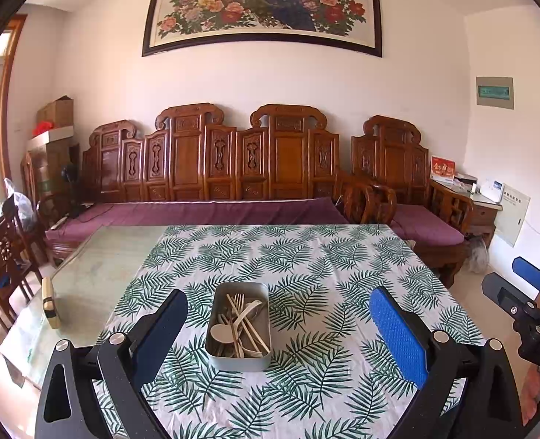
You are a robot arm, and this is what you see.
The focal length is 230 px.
[request] In this picture, how far from the camera is the grey metal tin seen at [239, 363]?
A) 15.1 cm
B) 10.2 cm
C) 33.6 cm
D) 22.6 cm
[reply] C
[request] Next: the leaf-print tablecloth seen at [316, 270] or the carved wooden sofa seen at [224, 167], which is closer to the camera?
A) the leaf-print tablecloth
B) the carved wooden sofa
[reply] A
[request] Please tell me whether point [244, 203] or point [343, 266] is farther from the camera.
A) point [244, 203]
B) point [343, 266]
[reply] A
[request] How far apart are the grey metal tin seen at [239, 363] and the leaf-print tablecloth seen at [316, 270] in real space, point to point?
A) 37.6 cm
B) 75.8 cm
[reply] A
[request] At what distance from the camera does point [160, 303] appear?
A) 100.3 cm
B) 50.4 cm
[reply] B
[request] farther from camera: point [340, 170] or point [128, 339]?
A) point [340, 170]
B) point [128, 339]
[reply] A
[request] Is point [128, 210] or point [406, 270] the nearer one?
A) point [406, 270]
B) point [128, 210]
[reply] A
